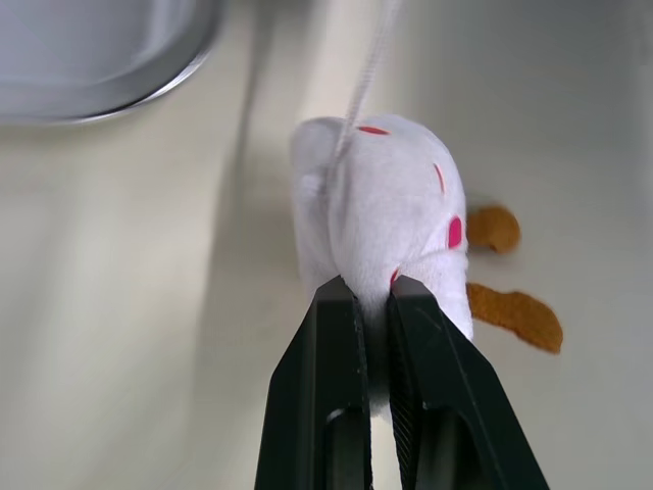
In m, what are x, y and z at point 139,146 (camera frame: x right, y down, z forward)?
(-0.064, -0.033, 0.135)

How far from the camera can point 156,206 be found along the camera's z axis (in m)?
0.131

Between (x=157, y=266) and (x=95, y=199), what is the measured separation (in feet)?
0.100

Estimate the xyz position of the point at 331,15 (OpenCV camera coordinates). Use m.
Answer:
(0.001, -0.090, 0.157)

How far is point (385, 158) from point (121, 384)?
0.098 meters

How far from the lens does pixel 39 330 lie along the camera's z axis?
0.385ft

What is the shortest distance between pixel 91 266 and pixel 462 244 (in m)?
0.112

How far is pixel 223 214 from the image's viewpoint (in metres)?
0.134

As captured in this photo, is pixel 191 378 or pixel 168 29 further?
pixel 168 29

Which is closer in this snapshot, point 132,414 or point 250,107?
point 132,414

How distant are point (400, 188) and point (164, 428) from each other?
94 millimetres

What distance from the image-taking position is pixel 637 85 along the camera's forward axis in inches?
6.67

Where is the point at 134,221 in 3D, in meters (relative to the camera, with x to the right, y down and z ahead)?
(-0.063, -0.008, 0.129)

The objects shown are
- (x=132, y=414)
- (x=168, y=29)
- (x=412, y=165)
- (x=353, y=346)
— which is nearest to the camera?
(x=353, y=346)

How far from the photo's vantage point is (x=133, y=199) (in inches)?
5.15

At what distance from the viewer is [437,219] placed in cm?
9.2

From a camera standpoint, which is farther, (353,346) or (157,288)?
(157,288)

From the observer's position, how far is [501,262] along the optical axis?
0.144m

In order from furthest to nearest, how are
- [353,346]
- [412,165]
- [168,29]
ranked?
1. [168,29]
2. [412,165]
3. [353,346]

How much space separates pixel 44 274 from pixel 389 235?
10.8 cm

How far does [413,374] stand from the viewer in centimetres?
6.3

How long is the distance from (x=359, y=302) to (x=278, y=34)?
122mm

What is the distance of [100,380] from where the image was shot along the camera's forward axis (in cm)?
11.5
